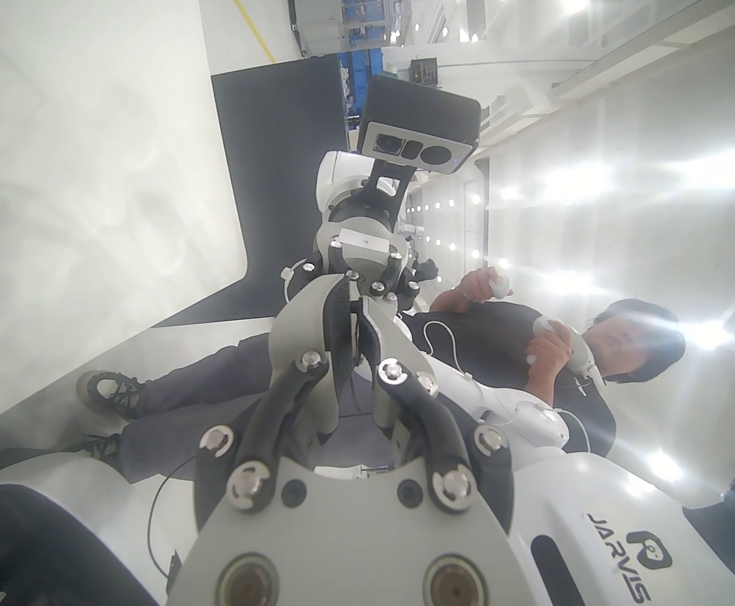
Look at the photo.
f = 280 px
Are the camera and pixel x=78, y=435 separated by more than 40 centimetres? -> yes
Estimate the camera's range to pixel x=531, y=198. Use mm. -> 5211 millimetres
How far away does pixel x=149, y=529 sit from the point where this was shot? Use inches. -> 23.5 inches
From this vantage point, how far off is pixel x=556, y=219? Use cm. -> 473.6 centimetres
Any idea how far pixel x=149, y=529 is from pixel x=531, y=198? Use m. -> 6.543 metres
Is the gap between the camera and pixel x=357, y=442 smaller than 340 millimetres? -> no
